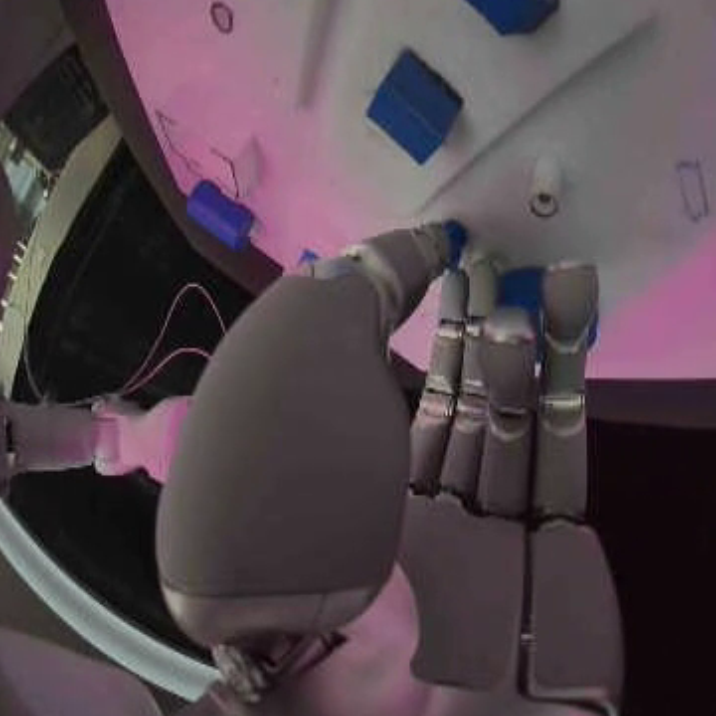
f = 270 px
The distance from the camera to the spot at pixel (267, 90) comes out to 9.4 centimeters.
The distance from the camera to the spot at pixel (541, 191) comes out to 6.2 centimeters.
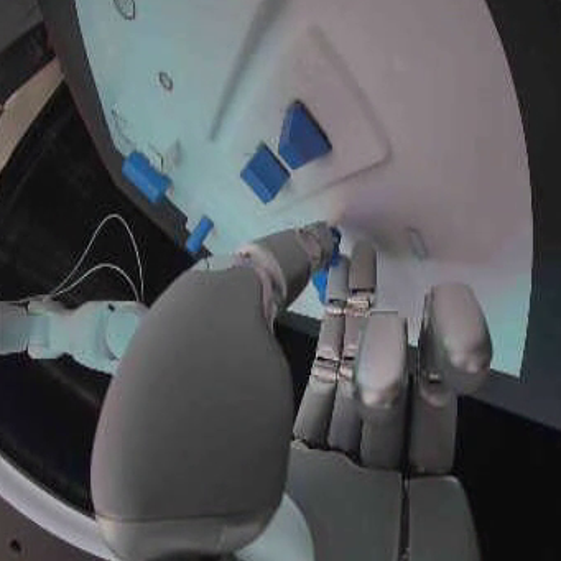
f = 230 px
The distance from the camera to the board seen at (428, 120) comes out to 6.7 centimeters.
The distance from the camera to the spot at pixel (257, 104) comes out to 10.0 centimeters.
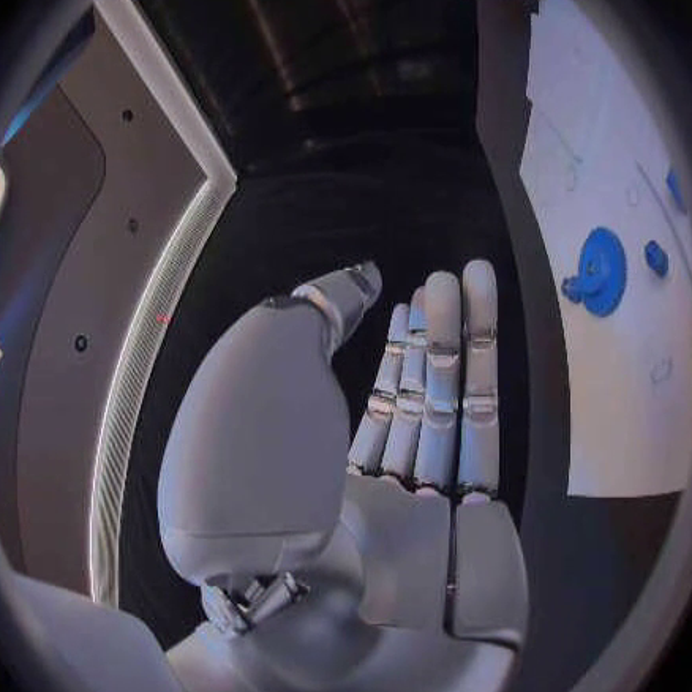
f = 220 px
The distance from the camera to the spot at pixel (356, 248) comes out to 83.6 centimeters.
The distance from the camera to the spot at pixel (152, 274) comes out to 104.0 centimeters.
